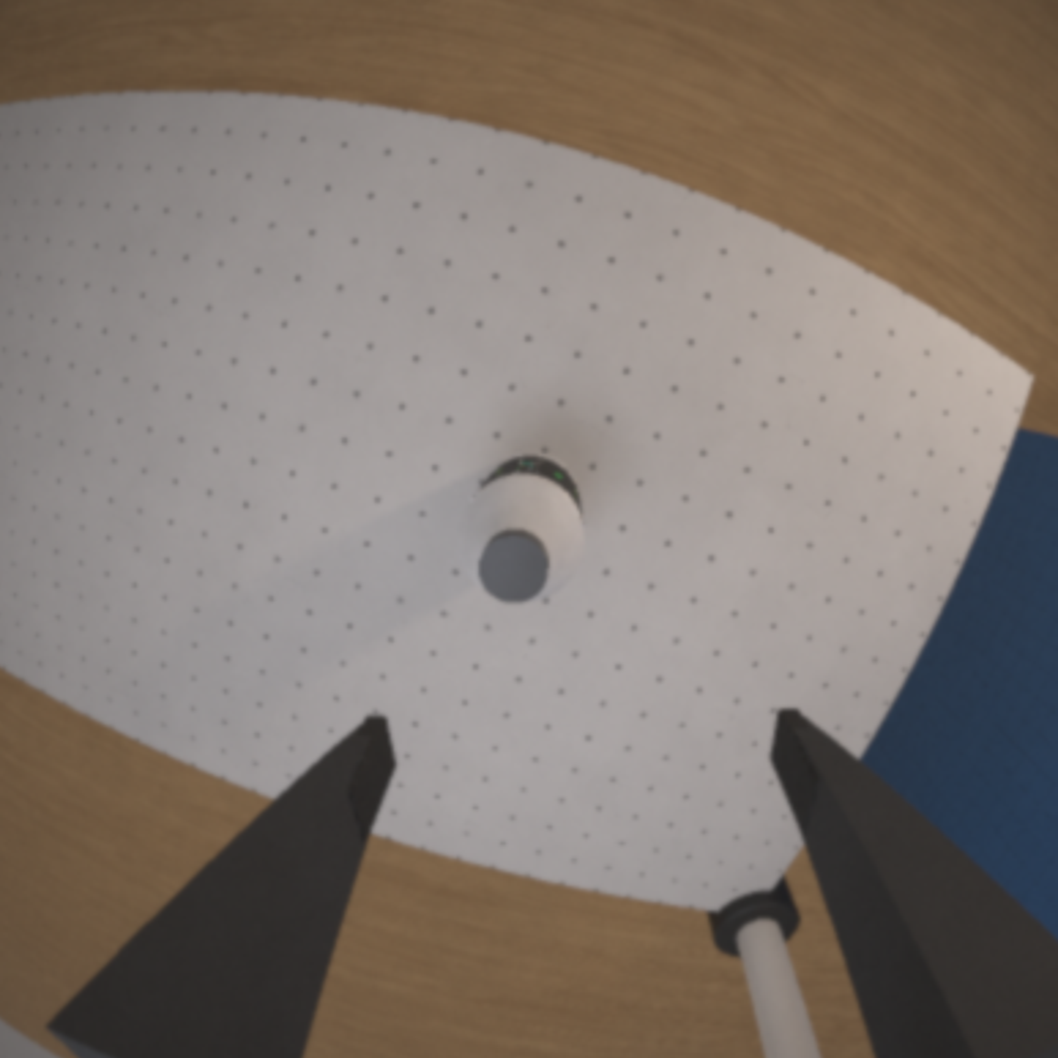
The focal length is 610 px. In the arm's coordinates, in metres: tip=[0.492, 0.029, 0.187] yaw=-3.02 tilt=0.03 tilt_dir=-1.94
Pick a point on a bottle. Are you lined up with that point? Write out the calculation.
Bottle: at (523, 512)
Where the gripper would land: (574, 562)
Error right in the image ≈ -0.023 m
Error up in the image ≈ 0.029 m
Image right, in the arm's axes = (cos(yaw), sin(yaw)) = (cos(-3.02), sin(-3.02)) = (-0.993, -0.121)
Image up, in the arm's axes = (-sin(yaw), cos(yaw)) = (0.121, -0.993)
Move = error right × image right + error up × image up = -0.023 × (-0.993, -0.121) + 0.029 × (0.121, -0.993) = (0.026, -0.026) m
Goal = tip + move = (0.492, 0.029) + (0.026, -0.026) = (0.518, 0.003) m
Distance to move = √(0.026² + (-0.026)²) = 0.037 m
Lined up (within 0.02 m)? 0.037 ≥ 0.02, so no
